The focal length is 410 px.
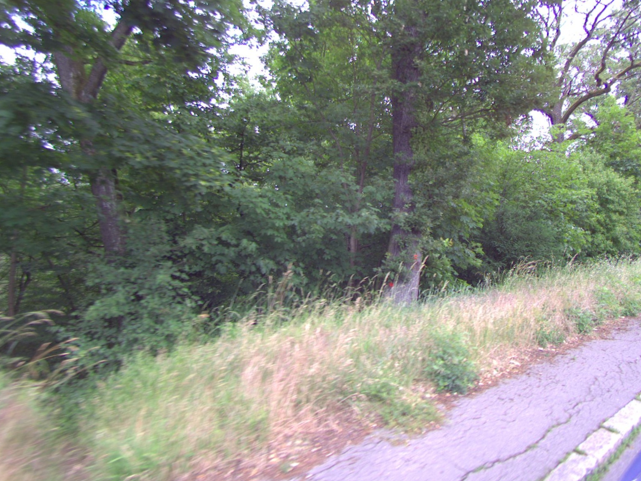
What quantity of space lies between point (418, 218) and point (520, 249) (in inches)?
202

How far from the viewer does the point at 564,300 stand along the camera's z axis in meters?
6.08

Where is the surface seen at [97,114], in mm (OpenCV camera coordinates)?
(-2725, -1485, 5087)

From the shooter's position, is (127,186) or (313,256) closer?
(127,186)

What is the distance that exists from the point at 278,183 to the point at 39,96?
18.8 feet

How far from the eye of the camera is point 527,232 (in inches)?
486

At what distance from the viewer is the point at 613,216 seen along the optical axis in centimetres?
1501

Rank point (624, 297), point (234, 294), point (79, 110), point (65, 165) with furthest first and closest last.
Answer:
point (234, 294) → point (624, 297) → point (65, 165) → point (79, 110)

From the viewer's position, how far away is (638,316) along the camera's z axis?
705 cm

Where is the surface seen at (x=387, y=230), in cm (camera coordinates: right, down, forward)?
(151, -22, 898)

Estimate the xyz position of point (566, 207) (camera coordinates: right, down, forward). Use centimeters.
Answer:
(889, -114, 1422)

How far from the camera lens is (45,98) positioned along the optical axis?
3.94 m

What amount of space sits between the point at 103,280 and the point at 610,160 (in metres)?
19.4

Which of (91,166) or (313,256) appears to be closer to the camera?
(91,166)

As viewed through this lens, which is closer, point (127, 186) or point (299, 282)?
point (127, 186)

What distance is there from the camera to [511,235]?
1195 centimetres

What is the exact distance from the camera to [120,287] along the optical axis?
19.4ft

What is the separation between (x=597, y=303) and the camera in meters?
6.45

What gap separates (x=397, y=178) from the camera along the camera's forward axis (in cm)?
839

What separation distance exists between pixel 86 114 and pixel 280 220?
3873 millimetres

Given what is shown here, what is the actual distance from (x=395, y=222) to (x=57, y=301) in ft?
34.4

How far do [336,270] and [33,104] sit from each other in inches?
261

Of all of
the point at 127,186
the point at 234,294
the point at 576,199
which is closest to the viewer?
the point at 127,186
